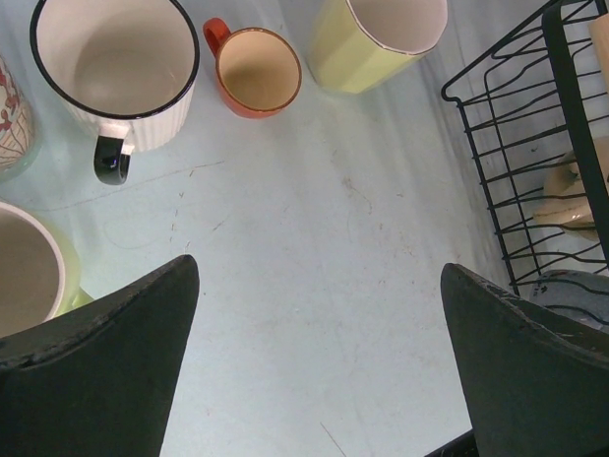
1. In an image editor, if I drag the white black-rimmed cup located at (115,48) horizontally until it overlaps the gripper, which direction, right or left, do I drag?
right
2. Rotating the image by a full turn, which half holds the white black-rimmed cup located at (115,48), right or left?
left
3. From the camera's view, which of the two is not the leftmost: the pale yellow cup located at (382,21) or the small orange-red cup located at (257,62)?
the pale yellow cup
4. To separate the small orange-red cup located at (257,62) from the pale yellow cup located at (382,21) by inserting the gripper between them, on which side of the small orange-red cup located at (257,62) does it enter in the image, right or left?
right
